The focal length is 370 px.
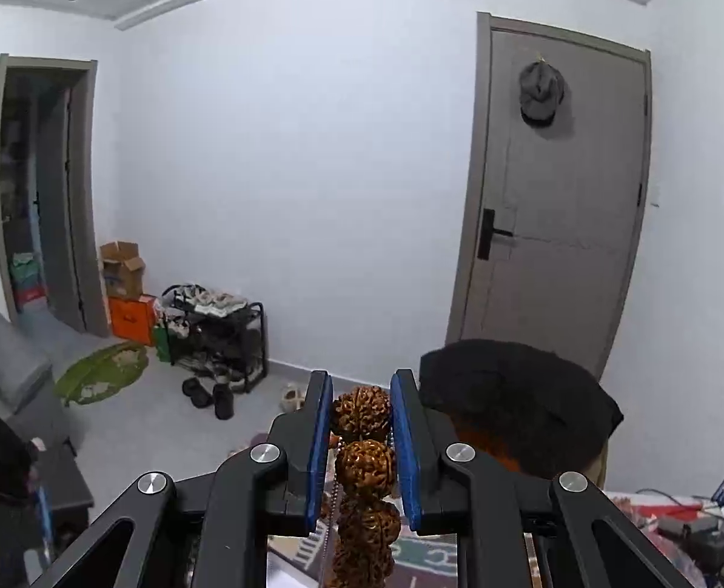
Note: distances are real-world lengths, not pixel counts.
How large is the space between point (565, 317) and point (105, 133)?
10.131 ft

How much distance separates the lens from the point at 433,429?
9.4cm

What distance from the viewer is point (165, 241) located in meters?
2.168

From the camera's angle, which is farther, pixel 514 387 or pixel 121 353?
pixel 121 353

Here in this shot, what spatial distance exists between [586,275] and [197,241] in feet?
7.044

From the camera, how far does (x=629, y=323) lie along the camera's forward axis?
1.442 metres

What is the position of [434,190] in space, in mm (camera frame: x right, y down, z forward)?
(333, -473, 1650)

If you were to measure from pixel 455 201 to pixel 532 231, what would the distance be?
15.08 inches

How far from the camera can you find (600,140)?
52.86 inches

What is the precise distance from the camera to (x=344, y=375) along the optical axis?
2100 millimetres

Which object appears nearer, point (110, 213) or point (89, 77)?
point (89, 77)

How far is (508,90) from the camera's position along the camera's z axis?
139.5 cm

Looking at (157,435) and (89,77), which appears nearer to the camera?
(157,435)

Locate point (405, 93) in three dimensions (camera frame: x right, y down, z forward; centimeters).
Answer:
(20.4, -91.8, 153.5)

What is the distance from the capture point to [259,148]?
1.807 m

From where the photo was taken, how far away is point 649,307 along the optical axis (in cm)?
126.1

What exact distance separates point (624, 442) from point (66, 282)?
143.71 inches
